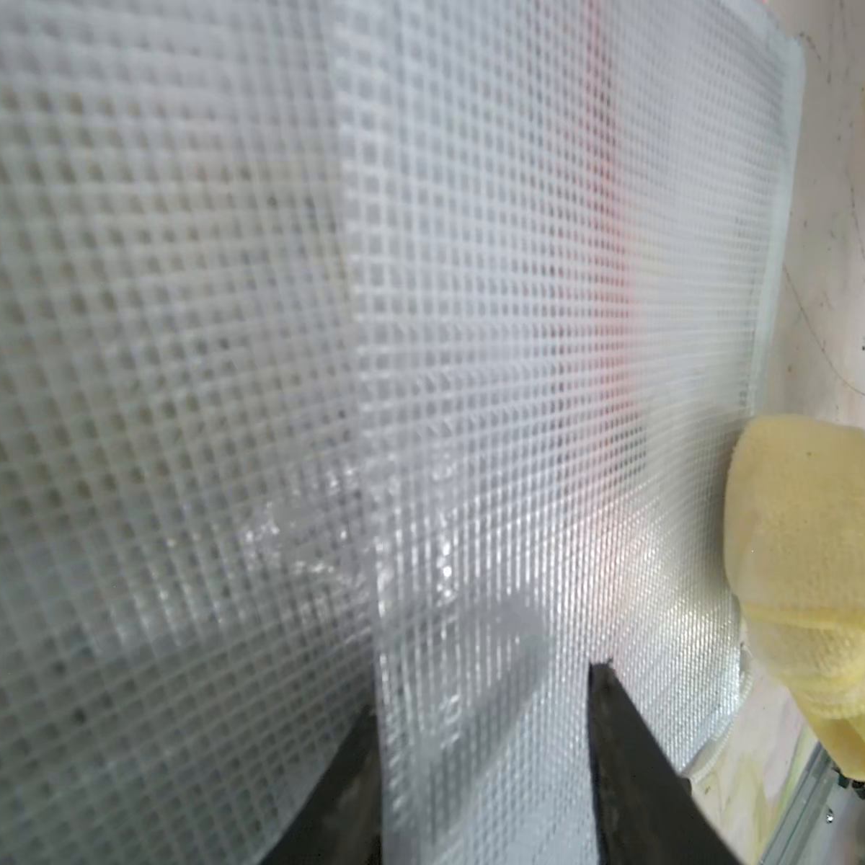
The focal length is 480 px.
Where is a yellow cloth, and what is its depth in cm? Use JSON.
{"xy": [828, 512], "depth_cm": 13.5}
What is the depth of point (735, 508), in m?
0.15
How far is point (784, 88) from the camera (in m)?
0.16
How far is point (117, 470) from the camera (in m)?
0.06
